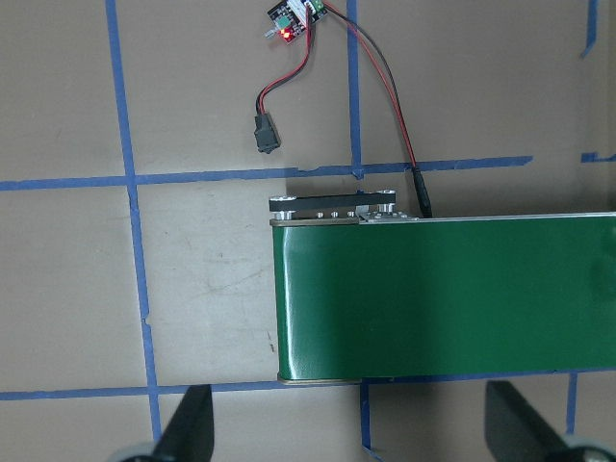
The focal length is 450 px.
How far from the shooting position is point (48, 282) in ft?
1.60

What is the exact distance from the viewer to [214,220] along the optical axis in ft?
1.57

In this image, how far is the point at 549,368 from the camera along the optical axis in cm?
43.3

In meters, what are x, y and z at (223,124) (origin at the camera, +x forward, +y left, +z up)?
(0.463, 0.090, 0.112)

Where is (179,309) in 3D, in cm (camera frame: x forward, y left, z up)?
(49.5, 14.5, -8.5)

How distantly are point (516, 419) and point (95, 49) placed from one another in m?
0.49

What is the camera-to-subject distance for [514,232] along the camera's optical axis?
41.1cm

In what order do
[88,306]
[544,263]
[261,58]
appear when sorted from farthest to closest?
[88,306]
[261,58]
[544,263]

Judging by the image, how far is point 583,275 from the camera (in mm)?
419

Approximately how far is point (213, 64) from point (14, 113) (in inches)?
8.33

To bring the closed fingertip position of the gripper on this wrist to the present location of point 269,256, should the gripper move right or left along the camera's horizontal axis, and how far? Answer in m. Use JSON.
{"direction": "left", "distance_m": 0.057}

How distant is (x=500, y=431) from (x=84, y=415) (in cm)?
51.7

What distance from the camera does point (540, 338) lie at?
1.403 ft

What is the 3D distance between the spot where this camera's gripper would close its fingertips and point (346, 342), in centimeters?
26.8

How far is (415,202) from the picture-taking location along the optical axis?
478 millimetres

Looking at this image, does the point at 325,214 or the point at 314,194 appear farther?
the point at 314,194

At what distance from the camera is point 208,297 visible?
1.617 ft

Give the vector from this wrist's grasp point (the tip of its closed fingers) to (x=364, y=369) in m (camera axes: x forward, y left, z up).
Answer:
(0.267, -0.039, -0.073)

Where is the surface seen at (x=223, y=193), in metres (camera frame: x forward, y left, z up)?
(0.475, 0.092, 0.041)

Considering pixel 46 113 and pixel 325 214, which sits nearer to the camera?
pixel 325 214

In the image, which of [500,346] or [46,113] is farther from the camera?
[46,113]

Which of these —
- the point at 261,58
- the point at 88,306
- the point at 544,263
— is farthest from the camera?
the point at 88,306

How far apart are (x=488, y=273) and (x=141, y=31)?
415mm

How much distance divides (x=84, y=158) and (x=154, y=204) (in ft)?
0.28

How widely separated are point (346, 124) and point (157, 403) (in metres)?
0.38

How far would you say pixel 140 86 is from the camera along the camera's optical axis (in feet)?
1.50

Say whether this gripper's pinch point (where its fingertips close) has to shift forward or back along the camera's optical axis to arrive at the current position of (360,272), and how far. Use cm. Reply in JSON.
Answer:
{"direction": "forward", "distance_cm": 25.4}
